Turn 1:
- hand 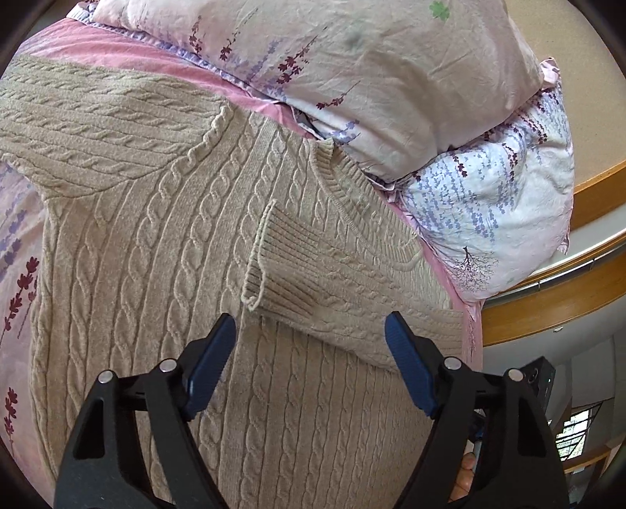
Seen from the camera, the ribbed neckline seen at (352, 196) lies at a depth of 10.2 in.
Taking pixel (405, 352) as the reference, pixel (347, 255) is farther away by 5.1 in.
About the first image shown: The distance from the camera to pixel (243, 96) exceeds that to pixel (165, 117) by 2.6 in.
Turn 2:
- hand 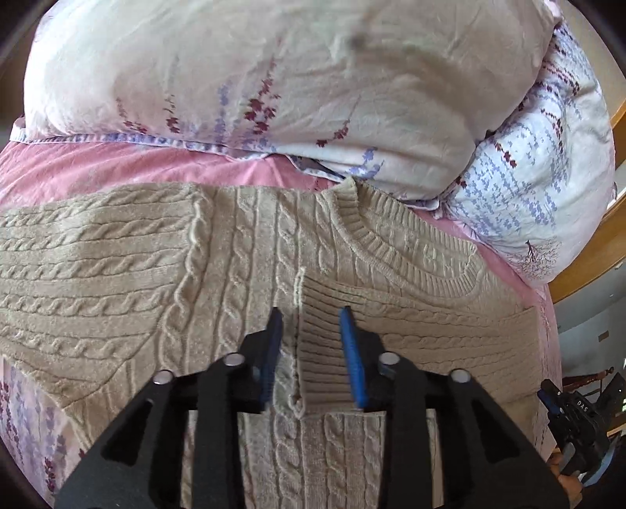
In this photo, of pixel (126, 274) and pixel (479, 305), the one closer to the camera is pixel (126, 274).
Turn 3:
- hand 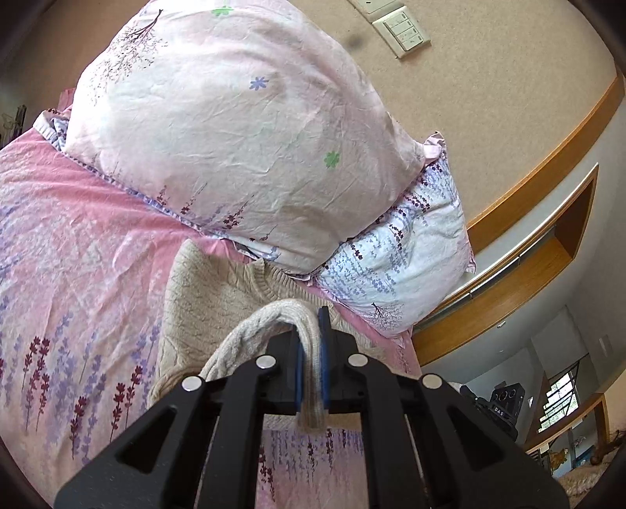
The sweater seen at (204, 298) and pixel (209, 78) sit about 9.7 in from each other.
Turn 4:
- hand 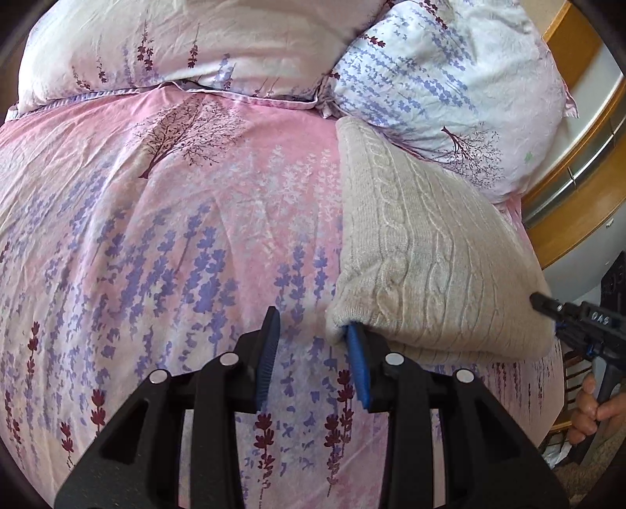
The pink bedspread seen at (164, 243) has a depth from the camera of 4.7 in.
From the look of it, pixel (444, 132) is 9.4 in from the camera.
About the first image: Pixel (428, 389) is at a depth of 2.5 in.
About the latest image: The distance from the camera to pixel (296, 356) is 4.7 in.
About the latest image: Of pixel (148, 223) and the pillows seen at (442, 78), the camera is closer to pixel (148, 223).
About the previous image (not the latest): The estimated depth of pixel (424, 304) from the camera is 22.0 in.
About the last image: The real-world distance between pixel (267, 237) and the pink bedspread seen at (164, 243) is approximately 2.5 in.
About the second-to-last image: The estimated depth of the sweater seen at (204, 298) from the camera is 10.0 in.
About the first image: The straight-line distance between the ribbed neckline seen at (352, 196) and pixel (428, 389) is 8.8 in.
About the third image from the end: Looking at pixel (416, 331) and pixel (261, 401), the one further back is pixel (416, 331).
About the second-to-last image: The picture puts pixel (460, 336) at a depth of 61.7 in.
